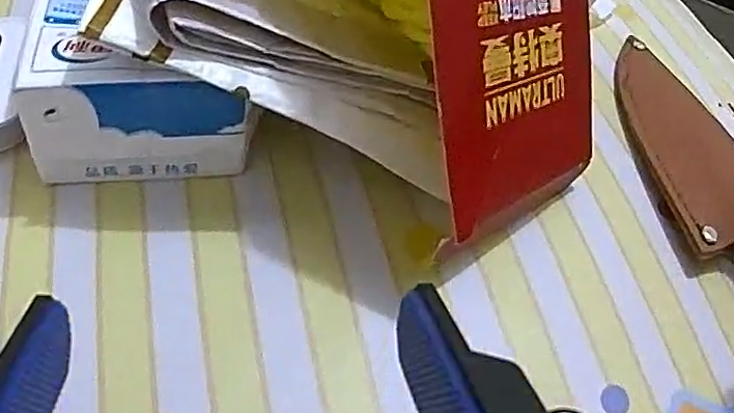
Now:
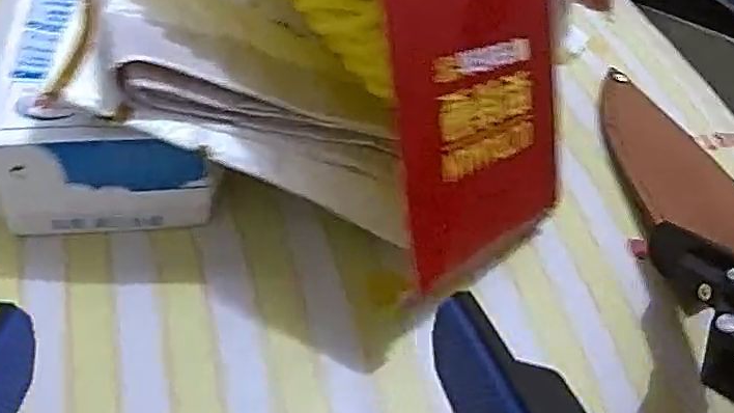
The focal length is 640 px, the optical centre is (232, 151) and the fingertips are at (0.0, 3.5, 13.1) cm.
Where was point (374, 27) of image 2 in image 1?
out of view
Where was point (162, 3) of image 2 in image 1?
out of view
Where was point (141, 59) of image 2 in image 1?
out of view
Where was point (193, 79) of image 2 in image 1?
[232, 19]
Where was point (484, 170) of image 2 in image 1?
[521, 118]
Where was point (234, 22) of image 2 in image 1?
out of view
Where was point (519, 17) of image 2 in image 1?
out of view
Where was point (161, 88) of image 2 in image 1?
[200, 27]
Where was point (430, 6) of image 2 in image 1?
out of view
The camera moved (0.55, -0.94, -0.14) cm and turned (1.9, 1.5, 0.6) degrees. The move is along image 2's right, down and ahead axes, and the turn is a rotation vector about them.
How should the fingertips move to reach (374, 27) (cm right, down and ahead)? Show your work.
Same point in image 1: out of view, so can't triangulate
Estimated depth ~ 15.3 cm
Right of the camera ~ 3.5 cm
Down from the camera ~ -3.1 cm
Offset = (right, down, depth) - fingertips = (3.5, -3.1, 15.3) - (0.0, 3.5, 13.1) = (3.5, -6.6, 2.2) cm
Is that point where the fingertips would close? no
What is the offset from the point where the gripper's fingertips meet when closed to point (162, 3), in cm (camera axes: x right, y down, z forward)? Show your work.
Same point in image 1: out of view, so can't triangulate
Estimated depth ~ 17.8 cm
Right of the camera = (x - centre x) * depth / focal length = (162 - 232) * 17.8 / 640 = -1.9 cm
Down from the camera = (y - centre y) * depth / focal length = (3 - 151) * 17.8 / 640 = -4.1 cm
Offset = (right, down, depth) - fingertips = (-1.9, -4.1, 17.8) - (0.0, 3.5, 13.1) = (-1.9, -7.6, 4.7) cm
Is that point where the fingertips would close? no
